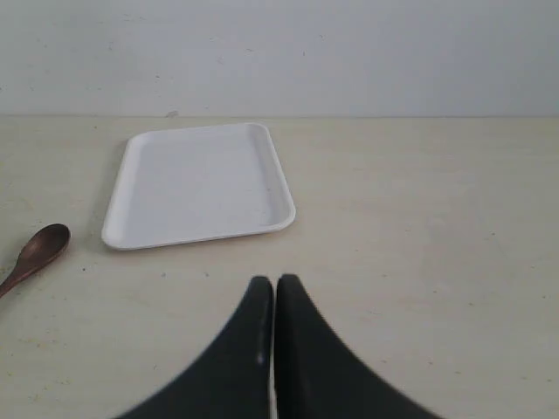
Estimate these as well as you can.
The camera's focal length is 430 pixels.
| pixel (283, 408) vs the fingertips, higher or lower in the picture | lower |
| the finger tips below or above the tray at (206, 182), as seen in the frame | below |
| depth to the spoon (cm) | 41.5 |
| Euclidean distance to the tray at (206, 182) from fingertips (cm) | 41.3 |
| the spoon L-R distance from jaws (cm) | 21.8 to the left |
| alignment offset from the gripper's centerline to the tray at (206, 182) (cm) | 8.1 to the left / 10.1 down |
